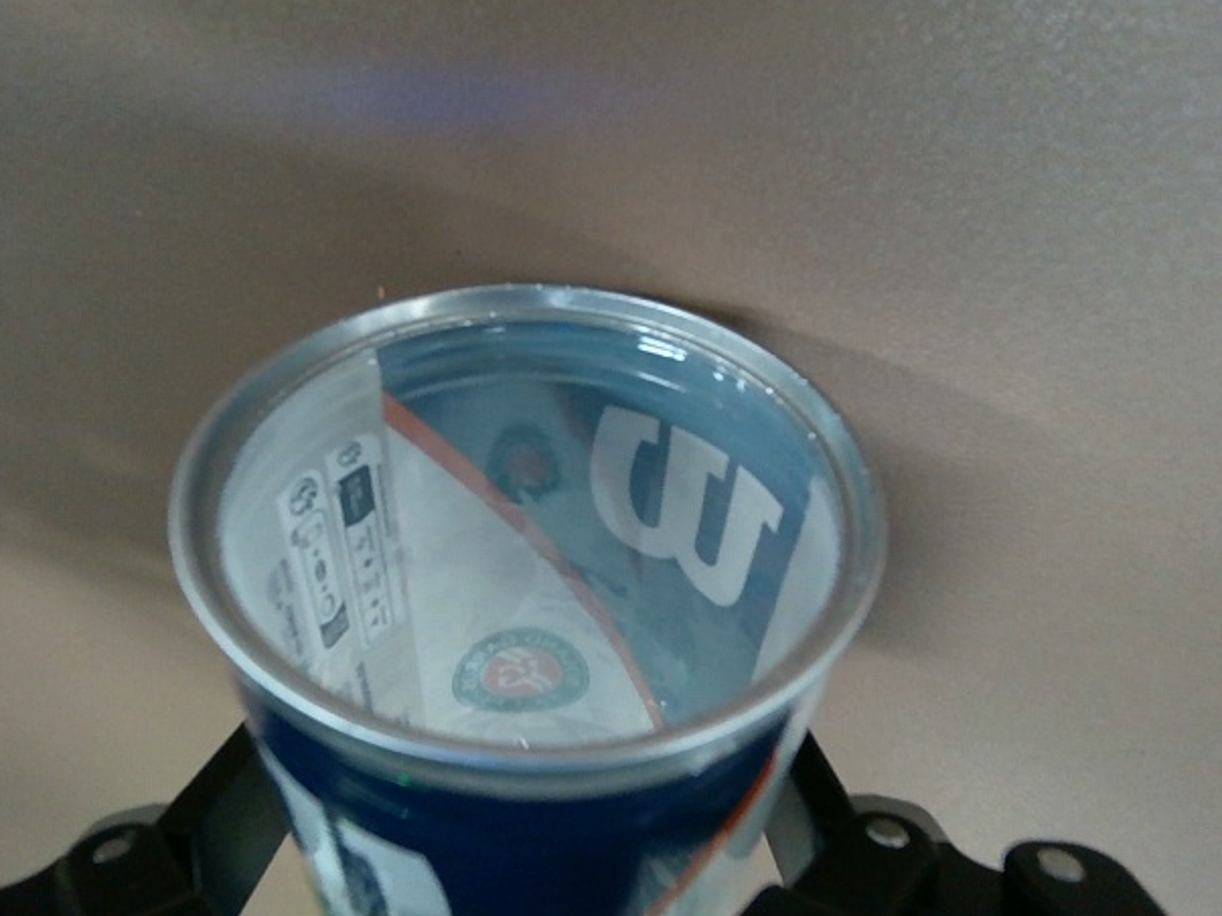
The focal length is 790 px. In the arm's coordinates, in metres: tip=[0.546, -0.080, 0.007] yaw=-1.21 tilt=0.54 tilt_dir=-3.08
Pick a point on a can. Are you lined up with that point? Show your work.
Can: pixel (531, 550)
Where the gripper would land: (527, 718)
Gap right in the image ~ 0.001 m
Gap up in the image ~ 0.043 m
Image right, in the arm's axes = (cos(yaw), sin(yaw)) = (cos(-1.21), sin(-1.21)) = (0.353, -0.936)
Image up, in the arm's axes = (-sin(yaw), cos(yaw)) = (0.936, 0.353)
Move = gap right * image right + gap up * image up = 0.001 * (0.353, -0.936) + 0.043 * (0.936, 0.353) = (0.041, 0.014) m
Target = tip + move = (0.546, -0.080) + (0.041, 0.014) = (0.587, -0.066) m
Length of the move = sqrt(0.041**2 + 0.014**2) = 0.043 m
Lined up (within 0.02 m)? 0.043 >= 0.02, so no
